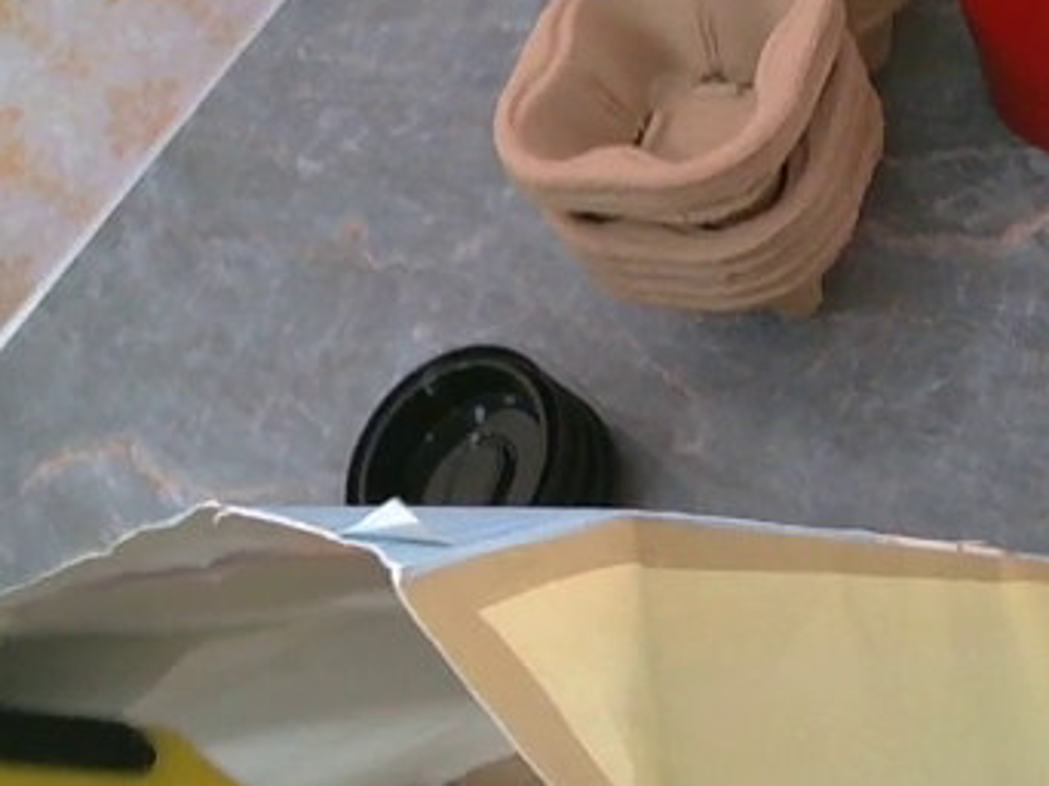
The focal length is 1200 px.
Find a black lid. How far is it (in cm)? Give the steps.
Pixel: (483, 428)
Endpoints: (366, 426), (605, 426)
Size in the image = 605 - 366 = 239 px
Real size: about 8.9 cm
Depth = focal length * real size / size in the image = 1200 * 8.9 / 239 = 44.7 cm
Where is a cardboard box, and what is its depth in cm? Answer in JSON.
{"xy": [1001, 726], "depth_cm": 15.9}
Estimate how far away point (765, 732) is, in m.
0.114
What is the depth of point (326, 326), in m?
0.557
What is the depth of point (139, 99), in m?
0.733
